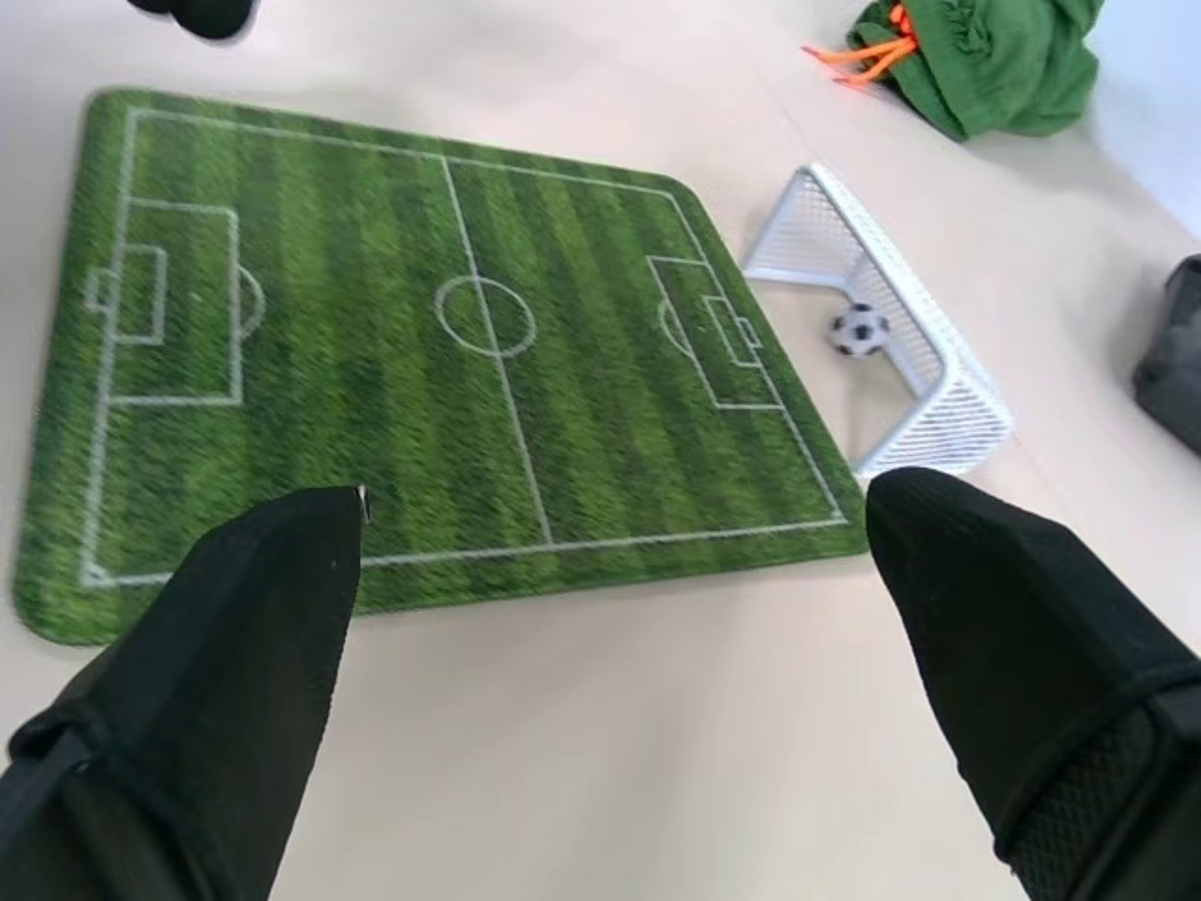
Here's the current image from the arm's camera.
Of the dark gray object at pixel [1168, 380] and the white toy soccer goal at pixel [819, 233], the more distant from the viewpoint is the dark gray object.
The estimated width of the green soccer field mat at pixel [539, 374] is ten inches.
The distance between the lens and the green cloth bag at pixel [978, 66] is twenty-two inches.
